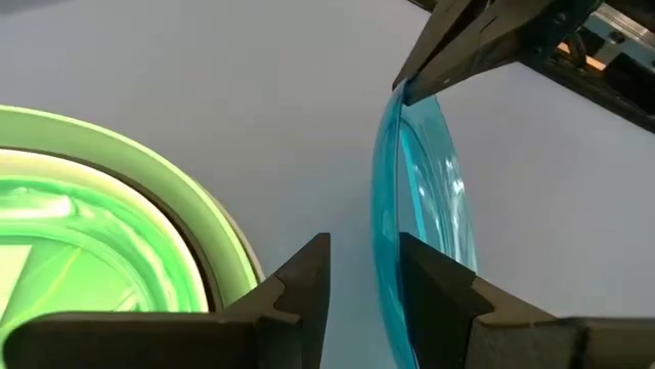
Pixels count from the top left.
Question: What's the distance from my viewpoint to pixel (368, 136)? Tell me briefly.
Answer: I'd say 280 mm.

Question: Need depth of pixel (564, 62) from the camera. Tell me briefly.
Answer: Approximately 448 mm.

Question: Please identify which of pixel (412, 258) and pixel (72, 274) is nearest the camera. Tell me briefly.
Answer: Pixel (412, 258), I think.

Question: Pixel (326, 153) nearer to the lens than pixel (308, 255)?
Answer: No

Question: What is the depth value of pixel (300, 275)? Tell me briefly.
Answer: Pixel (300, 275) sits about 74 mm away.

